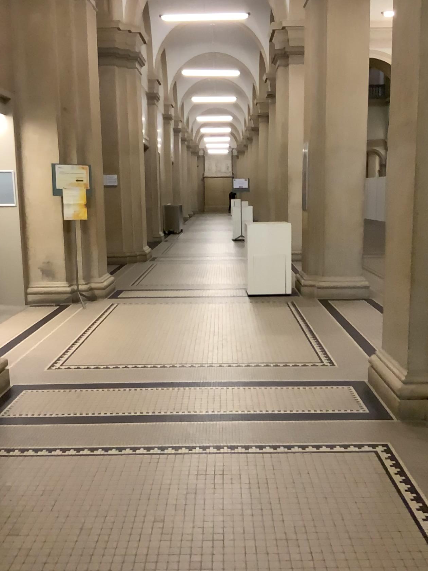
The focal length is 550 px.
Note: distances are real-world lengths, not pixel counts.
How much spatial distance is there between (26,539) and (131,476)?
612 millimetres

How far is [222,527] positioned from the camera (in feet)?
7.86

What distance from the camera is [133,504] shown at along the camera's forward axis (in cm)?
258

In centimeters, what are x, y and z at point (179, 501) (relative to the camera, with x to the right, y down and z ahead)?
(-16, 101, 260)

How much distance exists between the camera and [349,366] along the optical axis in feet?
14.7

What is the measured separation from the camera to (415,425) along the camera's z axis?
3370 millimetres

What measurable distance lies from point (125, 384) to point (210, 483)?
154 centimetres

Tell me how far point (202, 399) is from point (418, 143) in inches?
86.7

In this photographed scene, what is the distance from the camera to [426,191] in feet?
10.8

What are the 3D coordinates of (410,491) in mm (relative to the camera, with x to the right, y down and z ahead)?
(940, 982, 2627)

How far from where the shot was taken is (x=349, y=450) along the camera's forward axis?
3.06 m

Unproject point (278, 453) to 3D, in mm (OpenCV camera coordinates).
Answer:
(359, 932, 3057)

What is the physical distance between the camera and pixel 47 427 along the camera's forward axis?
11.2ft

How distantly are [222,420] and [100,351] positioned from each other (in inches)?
71.2

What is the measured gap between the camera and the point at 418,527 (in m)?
2.36

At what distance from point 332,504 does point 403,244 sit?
1717mm

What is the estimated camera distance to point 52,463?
297 centimetres
